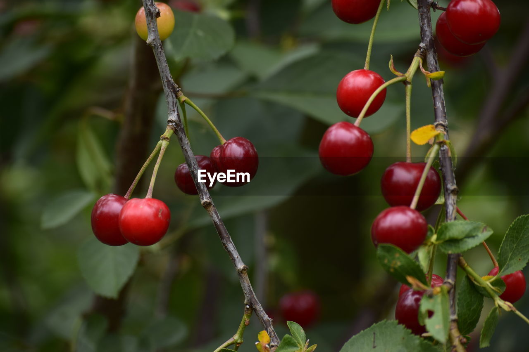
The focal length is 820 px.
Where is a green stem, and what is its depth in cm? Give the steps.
Pixel: (158, 160)
Opposite edges: (147, 197), (168, 128)
Span in the image = √((168 − 147)² + (197 − 128)²) = 72 px
Actual span ≈ 2.4 cm
Distance from the camera = focal length × actual span ÷ span in the image = 820 × 2.4 ÷ 72 = 27.3 cm
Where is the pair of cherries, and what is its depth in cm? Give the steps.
Pixel: (221, 163)
Opposite edges: (175, 182), (256, 150)
Span in the image = √((256 − 175)² + (182 − 150)²) = 87 px
Actual span ≈ 3.1 cm
Distance from the camera = focal length × actual span ÷ span in the image = 820 × 3.1 ÷ 87 = 29.2 cm
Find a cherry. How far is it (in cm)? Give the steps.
Pixel: (408, 184)
Opposite edges: (380, 180), (440, 189)
Span in the image = √((440 − 380)² + (189 − 180)²) = 61 px
Actual span ≈ 2.0 cm
Distance from the camera = focal length × actual span ÷ span in the image = 820 × 2.0 ÷ 61 = 26.9 cm
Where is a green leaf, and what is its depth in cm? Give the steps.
Pixel: (387, 339)
Opposite edges: (349, 339), (438, 350)
Span in the image = √((438 − 349)² + (350 − 339)²) = 90 px
Actual span ≈ 3.1 cm
Distance from the camera = focal length × actual span ÷ span in the image = 820 × 3.1 ÷ 90 = 28.2 cm
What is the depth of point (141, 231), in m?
0.280
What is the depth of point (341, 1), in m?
0.297
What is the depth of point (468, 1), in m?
0.283
